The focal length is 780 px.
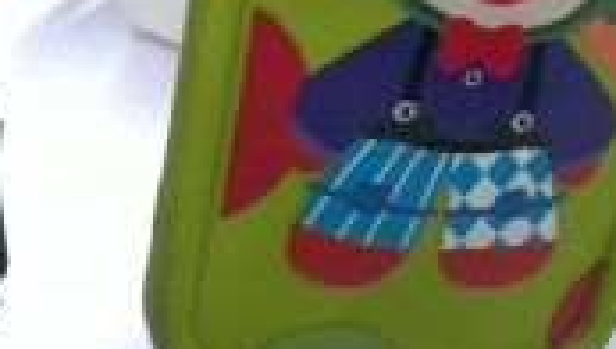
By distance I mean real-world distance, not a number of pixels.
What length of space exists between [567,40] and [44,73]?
1.056 feet

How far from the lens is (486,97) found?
9.4 centimetres

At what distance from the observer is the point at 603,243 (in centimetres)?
10.9

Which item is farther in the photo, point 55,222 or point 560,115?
point 55,222

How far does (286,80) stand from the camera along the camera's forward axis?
0.086 m

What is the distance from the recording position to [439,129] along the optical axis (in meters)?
0.094

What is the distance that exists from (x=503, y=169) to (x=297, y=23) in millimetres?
34

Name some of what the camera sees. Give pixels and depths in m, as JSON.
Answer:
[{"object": "green phone case", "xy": [436, 40], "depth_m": 0.088}]

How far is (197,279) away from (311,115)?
0.94 inches

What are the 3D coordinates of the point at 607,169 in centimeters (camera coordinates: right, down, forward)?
(3.9, -0.1, 10.3)

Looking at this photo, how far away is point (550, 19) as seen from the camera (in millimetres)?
91

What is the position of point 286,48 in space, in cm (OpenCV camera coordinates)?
(-0.2, -1.4, 8.4)

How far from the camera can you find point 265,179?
90mm

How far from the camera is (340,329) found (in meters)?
0.103

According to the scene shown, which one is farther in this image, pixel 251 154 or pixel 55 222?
pixel 55 222

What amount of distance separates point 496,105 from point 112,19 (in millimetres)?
330

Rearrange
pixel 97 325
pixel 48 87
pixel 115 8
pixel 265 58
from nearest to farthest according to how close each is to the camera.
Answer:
pixel 265 58, pixel 97 325, pixel 48 87, pixel 115 8

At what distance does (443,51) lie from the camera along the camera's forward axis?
0.089m
